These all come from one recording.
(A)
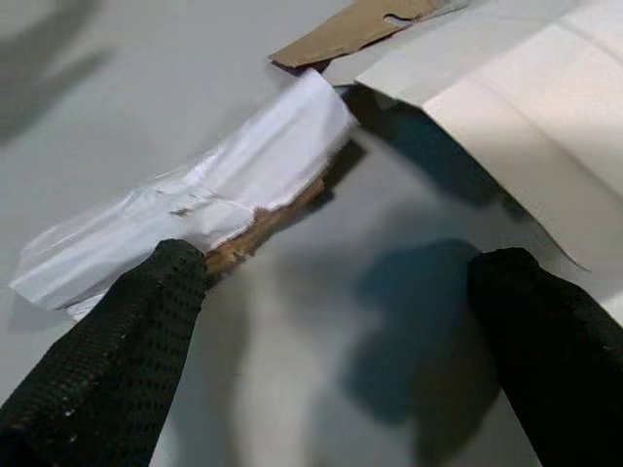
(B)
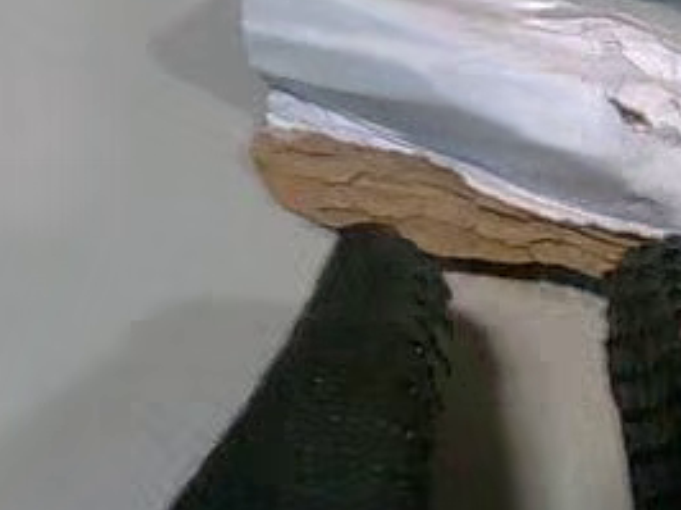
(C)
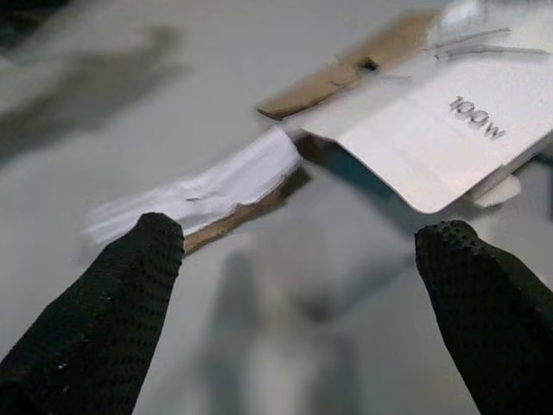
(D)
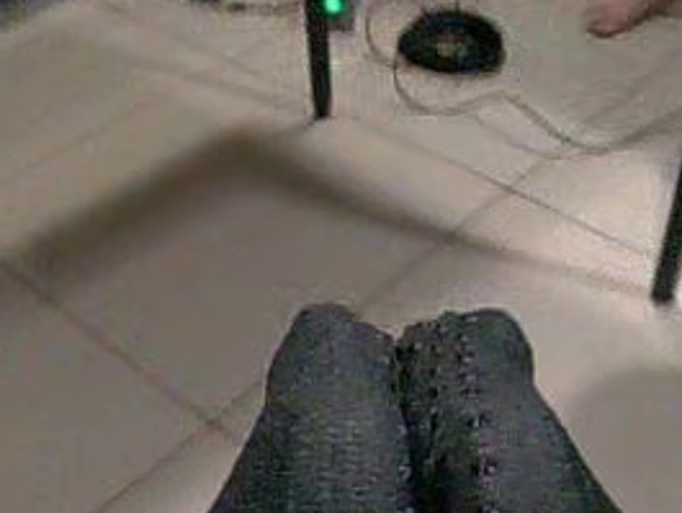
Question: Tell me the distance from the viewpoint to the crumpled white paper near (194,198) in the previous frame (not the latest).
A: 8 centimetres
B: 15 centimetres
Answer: B

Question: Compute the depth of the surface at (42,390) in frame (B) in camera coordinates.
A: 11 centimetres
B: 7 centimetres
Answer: A

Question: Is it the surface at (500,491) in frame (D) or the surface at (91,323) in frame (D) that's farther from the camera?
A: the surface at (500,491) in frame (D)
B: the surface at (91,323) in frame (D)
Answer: B

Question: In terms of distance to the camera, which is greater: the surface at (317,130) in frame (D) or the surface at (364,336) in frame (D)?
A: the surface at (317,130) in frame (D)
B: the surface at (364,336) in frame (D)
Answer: A

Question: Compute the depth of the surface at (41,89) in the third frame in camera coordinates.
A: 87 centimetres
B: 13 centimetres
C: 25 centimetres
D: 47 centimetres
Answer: C

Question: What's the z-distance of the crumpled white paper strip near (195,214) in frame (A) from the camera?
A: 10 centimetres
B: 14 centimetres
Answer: A

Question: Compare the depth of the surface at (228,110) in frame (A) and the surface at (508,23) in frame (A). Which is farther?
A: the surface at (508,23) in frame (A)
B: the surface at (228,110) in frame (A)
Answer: B

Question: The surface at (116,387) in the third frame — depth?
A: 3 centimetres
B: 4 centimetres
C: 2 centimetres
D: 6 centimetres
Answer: D

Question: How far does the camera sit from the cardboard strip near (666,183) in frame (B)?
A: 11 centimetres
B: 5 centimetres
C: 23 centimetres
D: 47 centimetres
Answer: A

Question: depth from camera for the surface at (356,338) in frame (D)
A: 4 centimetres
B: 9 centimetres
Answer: B

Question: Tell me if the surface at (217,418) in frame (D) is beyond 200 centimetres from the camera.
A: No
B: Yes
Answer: A

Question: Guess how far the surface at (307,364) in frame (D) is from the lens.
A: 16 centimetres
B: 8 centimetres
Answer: B

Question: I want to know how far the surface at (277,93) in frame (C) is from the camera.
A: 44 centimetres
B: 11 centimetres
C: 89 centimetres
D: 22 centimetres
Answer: D

